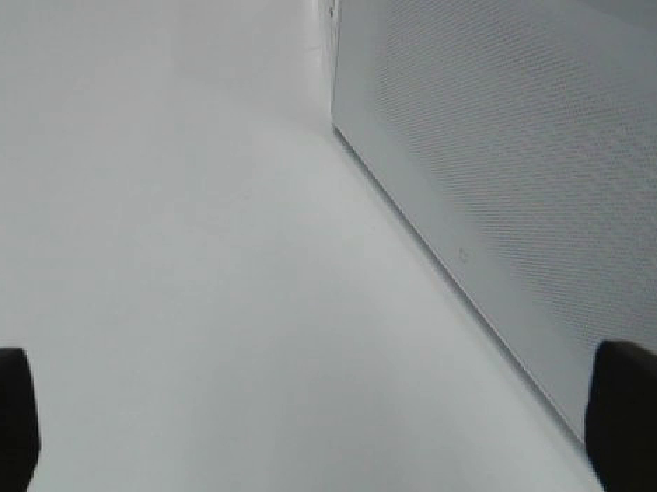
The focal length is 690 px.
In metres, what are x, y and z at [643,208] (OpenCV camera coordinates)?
(0.125, -0.015, 0.279)

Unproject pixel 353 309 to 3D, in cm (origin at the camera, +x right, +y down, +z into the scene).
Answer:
(1.5, 3.8, 42.0)

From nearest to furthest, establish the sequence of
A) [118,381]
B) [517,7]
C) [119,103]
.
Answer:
[517,7] → [118,381] → [119,103]

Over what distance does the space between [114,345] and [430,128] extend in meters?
0.222

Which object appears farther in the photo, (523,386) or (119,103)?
(119,103)

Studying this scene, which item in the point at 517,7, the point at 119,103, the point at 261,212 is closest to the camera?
the point at 517,7

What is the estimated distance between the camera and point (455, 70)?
0.360 meters

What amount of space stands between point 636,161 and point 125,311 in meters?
0.290

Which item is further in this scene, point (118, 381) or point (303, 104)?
point (303, 104)

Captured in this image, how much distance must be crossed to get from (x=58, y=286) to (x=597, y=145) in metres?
0.317

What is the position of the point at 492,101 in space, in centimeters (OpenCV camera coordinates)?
(8.1, -7.1, 34.1)

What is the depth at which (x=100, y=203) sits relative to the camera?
0.470 m

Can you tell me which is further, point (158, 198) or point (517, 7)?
point (158, 198)

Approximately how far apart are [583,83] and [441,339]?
17.7cm

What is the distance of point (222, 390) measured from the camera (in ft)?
1.262

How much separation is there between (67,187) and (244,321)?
0.171 meters

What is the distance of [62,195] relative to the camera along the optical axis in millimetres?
474

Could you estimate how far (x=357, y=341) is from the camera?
0.406 metres

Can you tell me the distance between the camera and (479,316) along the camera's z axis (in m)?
0.421

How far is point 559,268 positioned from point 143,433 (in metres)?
0.228

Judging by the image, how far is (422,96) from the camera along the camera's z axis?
397 mm

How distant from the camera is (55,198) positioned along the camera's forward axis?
473 mm

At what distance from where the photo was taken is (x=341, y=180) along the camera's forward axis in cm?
48.8
